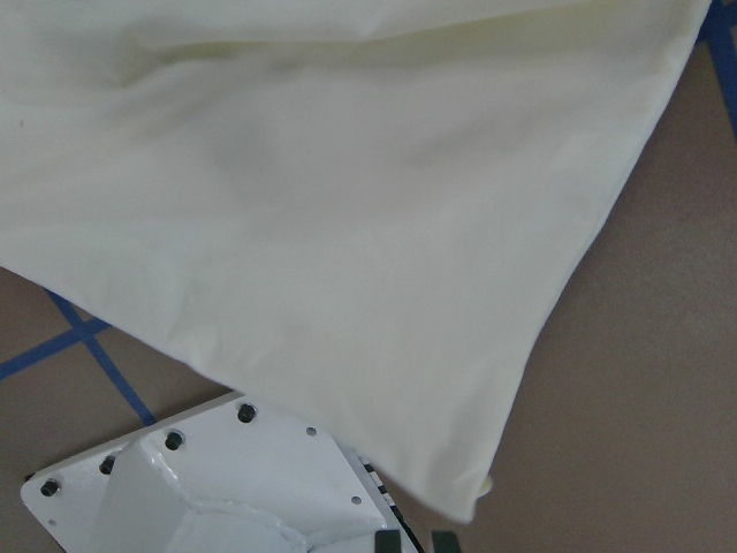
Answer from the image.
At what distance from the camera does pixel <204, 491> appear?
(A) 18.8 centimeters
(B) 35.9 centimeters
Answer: B
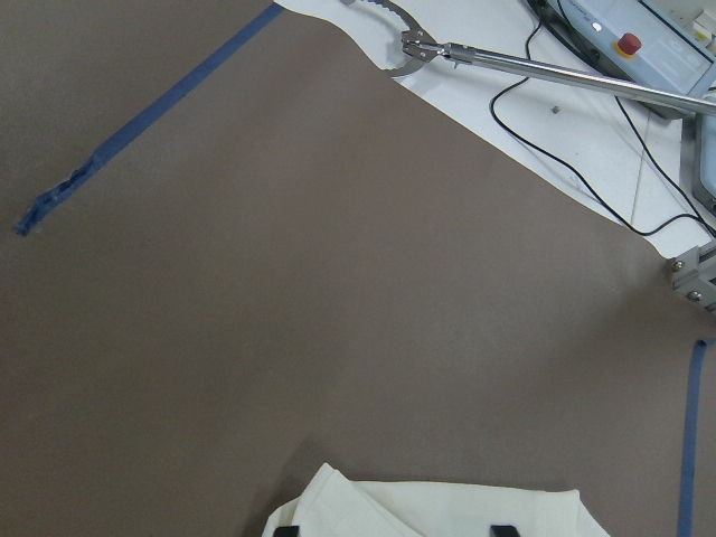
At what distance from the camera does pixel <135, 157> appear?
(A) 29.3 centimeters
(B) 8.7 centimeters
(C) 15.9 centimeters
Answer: A
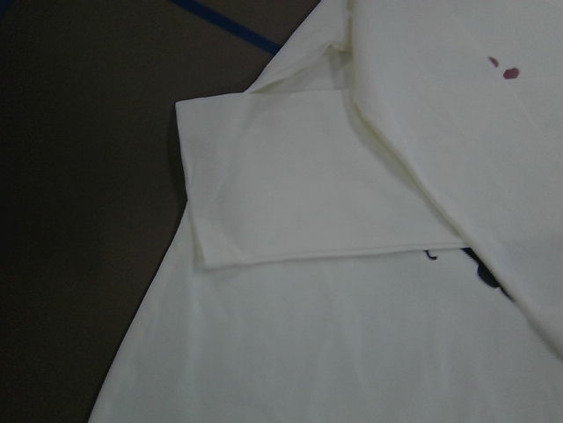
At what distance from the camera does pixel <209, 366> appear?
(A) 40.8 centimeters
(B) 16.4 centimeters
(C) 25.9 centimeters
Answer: C
